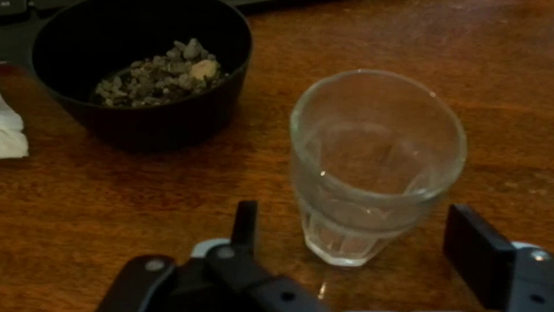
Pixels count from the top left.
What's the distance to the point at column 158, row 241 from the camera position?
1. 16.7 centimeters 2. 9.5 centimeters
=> 1. 16.7 centimeters
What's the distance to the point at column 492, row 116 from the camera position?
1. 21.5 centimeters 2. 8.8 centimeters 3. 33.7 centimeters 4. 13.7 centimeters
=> 1. 21.5 centimeters
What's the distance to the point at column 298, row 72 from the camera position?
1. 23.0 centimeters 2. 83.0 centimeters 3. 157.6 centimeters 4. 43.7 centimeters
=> 1. 23.0 centimeters
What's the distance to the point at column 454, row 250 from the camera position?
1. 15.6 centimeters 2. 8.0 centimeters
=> 1. 15.6 centimeters
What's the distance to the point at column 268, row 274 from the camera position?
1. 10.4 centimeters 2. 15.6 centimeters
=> 1. 10.4 centimeters
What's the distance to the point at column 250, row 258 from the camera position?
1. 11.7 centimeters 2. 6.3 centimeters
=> 1. 11.7 centimeters
